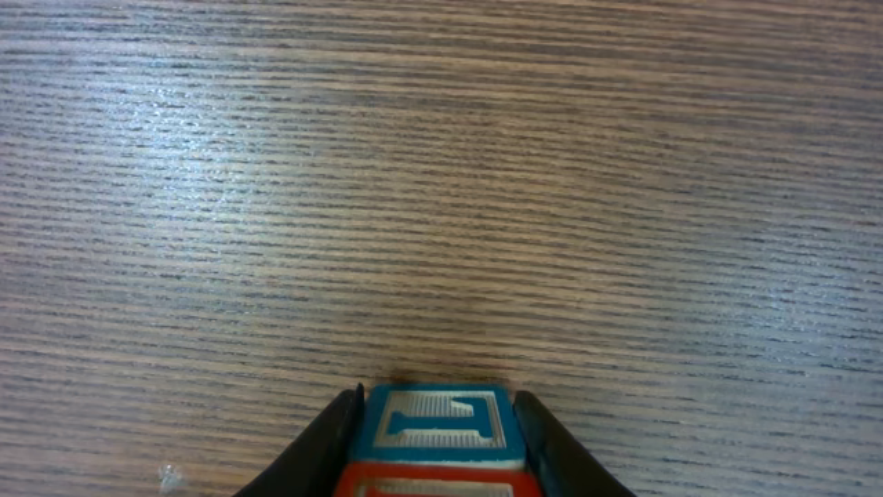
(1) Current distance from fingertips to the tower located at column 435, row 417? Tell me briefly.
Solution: Around 10 mm to the tower located at column 435, row 417.
